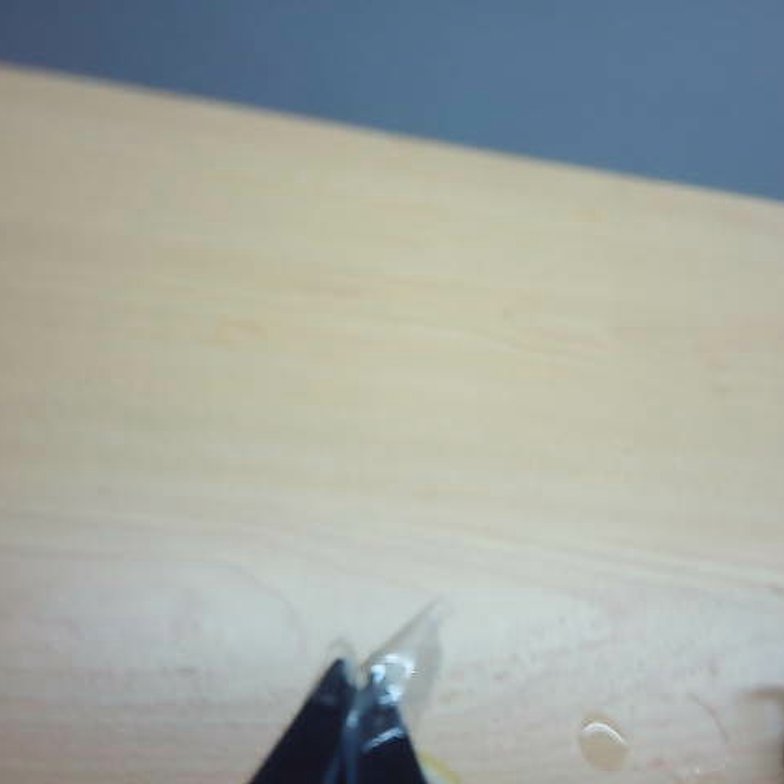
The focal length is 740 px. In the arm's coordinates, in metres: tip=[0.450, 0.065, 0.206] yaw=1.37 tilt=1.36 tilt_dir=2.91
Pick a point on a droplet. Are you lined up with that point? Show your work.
Droplet: pixel (603, 743)
Spot straight below the gripper: below the image
Error right in the image ≈ 0.096 m
Error up in the image ≈ 0.070 m
Image right, in the arm's axes = (cos(yaw), sin(yaw)) = (cos(1.37), sin(1.37)) = (0.199, 0.980)
Image up, in the arm's axes = (-sin(yaw), cos(yaw)) = (-0.980, 0.199)
Move = error right × image right + error up × image up = 0.096 × (0.199, 0.980) + 0.070 × (-0.980, 0.199) = (-0.049, 0.108) m
New position = tip + move = (0.450, 0.065) + (-0.049, 0.108) = (0.401, 0.173) m
Distance to move = √((-0.049)² + 0.108²) = 0.119 m
Lined up (within 0.02 m)? 0.119 ≥ 0.02, so no
